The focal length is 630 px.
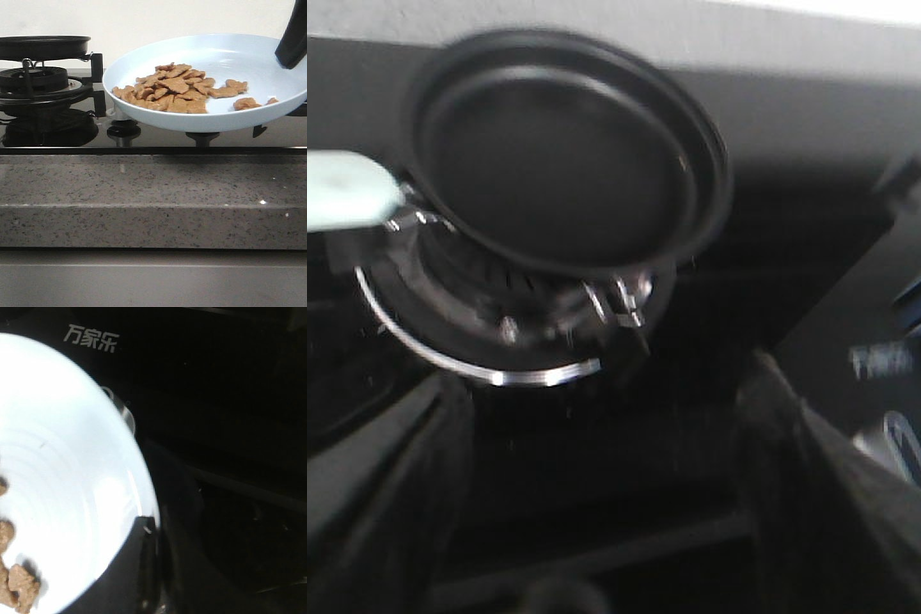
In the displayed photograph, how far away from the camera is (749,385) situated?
118mm

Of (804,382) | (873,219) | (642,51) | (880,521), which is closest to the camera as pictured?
(880,521)

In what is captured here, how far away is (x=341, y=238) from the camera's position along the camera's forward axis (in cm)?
28.8

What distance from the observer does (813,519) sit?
8.8cm

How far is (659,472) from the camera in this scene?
328 mm

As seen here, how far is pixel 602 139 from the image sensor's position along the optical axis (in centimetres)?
34.6

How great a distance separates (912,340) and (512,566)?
0.29 meters

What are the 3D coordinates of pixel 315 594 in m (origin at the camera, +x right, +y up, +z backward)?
(-0.030, -0.029, -0.065)

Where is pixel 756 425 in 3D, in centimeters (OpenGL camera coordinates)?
(2.5, -2.1, -11.2)

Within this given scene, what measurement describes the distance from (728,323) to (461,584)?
206 mm

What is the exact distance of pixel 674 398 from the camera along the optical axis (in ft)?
1.16

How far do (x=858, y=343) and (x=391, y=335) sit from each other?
0.28 metres

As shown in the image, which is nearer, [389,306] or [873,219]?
[389,306]

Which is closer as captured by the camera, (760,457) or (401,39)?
(760,457)

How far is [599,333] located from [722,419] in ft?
0.28

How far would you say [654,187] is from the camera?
338mm

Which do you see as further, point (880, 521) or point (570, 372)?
point (570, 372)

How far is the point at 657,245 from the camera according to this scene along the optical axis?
1.035ft

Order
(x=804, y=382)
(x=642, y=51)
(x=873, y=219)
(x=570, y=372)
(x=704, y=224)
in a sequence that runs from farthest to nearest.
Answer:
(x=642, y=51), (x=873, y=219), (x=804, y=382), (x=570, y=372), (x=704, y=224)

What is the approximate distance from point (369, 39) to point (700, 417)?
333mm

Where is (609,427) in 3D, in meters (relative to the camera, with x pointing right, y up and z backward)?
(-0.002, -0.063, -0.333)

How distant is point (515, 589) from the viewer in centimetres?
28.3

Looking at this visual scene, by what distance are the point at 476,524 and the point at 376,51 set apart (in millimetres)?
314
